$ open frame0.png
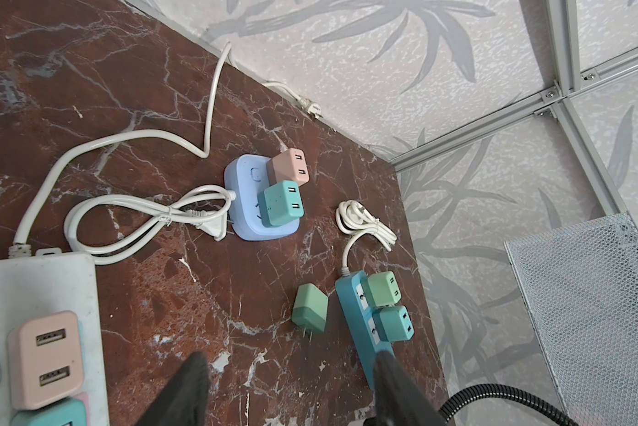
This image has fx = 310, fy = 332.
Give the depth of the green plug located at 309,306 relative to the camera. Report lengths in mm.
Around 384 millimetres
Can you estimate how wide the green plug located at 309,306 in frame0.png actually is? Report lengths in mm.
Around 45 millimetres
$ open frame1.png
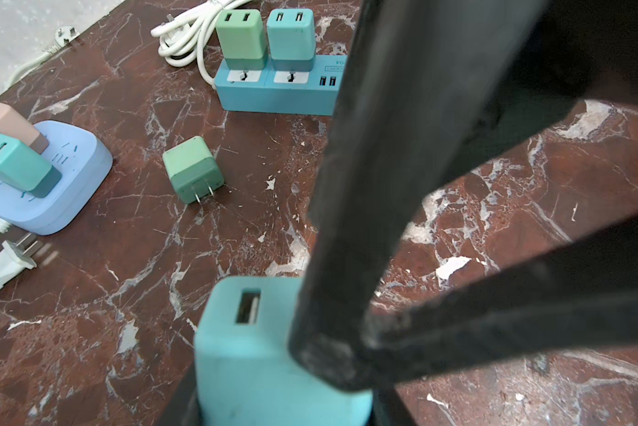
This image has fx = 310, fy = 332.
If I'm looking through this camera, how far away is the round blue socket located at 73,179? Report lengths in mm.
Around 274 millimetres
